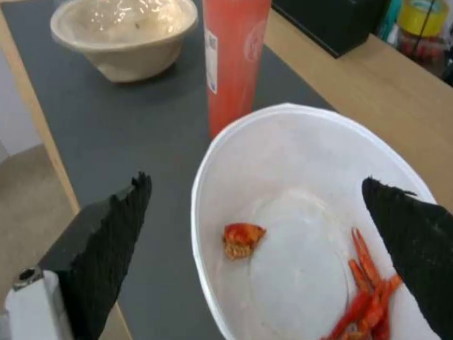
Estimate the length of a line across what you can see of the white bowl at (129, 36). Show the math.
Real size ≈ 17.7 cm
Edges: (53, 36), (184, 36)
Size in pixels = 184 - 53 = 131 px
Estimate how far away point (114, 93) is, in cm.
41.9
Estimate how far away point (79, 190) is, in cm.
32.5
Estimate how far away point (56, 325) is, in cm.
6.2
